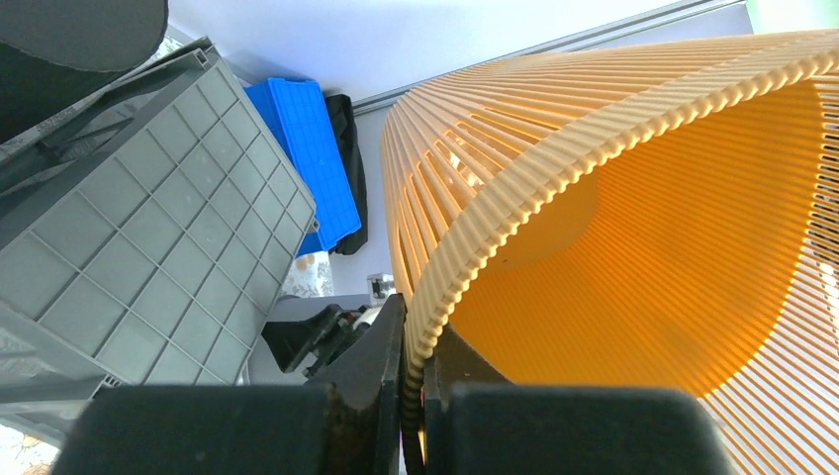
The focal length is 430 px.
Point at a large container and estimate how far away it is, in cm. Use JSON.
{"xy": [287, 99], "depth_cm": 80.8}
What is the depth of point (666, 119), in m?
0.076
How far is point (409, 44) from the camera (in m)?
0.845
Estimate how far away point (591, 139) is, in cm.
7.9
